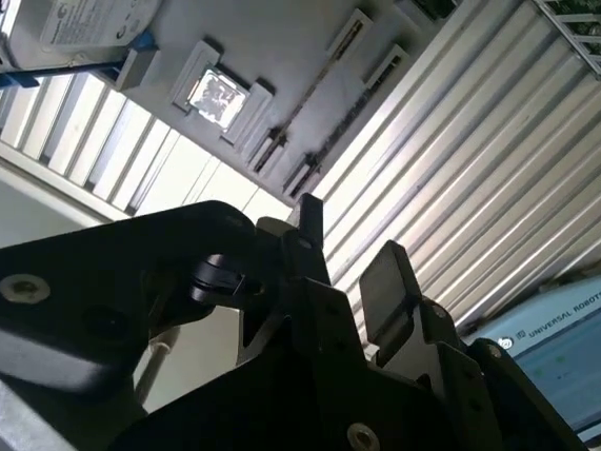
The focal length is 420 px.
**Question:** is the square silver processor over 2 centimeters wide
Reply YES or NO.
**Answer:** YES

